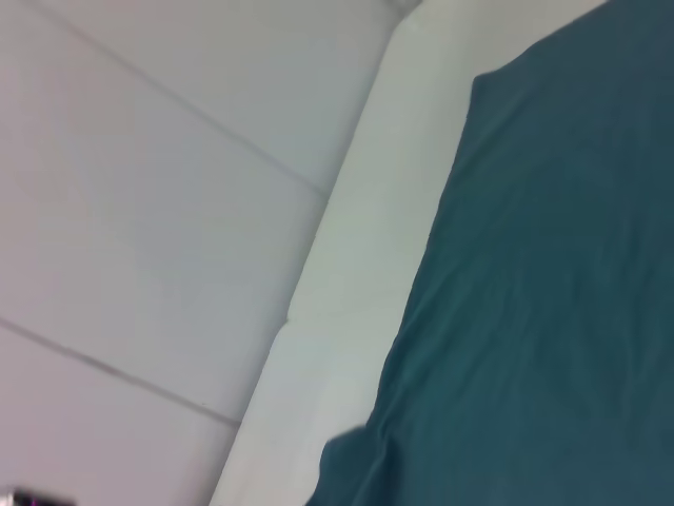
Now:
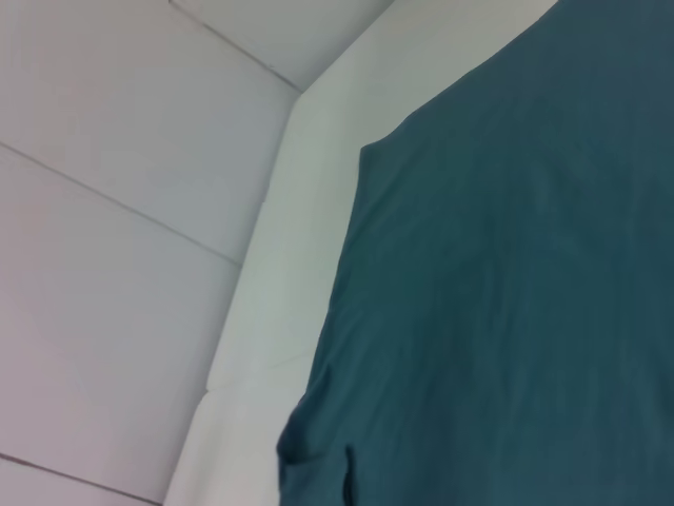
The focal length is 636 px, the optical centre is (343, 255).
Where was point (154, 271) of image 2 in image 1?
[242, 195]
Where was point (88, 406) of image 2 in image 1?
[175, 322]
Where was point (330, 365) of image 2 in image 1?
[426, 305]
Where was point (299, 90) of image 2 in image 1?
[403, 12]
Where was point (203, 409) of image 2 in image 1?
[284, 336]
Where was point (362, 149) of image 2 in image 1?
[475, 78]
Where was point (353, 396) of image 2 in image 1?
[452, 340]
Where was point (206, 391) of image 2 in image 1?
[287, 321]
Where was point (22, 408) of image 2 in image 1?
[112, 318]
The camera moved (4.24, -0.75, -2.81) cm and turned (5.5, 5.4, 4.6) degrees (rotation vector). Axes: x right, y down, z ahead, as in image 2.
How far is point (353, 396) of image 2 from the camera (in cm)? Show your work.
Match in image 1: (452, 340)
Lens distortion: small
Corrected for the turn = (452, 340) rotated by (-5.5, -5.4, -4.6) degrees = (401, 395)
Parallax in x = 401 - 353 = 48 px
Pixels from centre = 401 - 343 = 58 px
Depth = (focal length * move right - pixels from centre * move ahead) / parallax = (636 * 4.24 - 58 * (-2.81)) / 48 = (2696.64 - (-162.98)) / 48 = 2859.62 / 48 = 59.6 cm
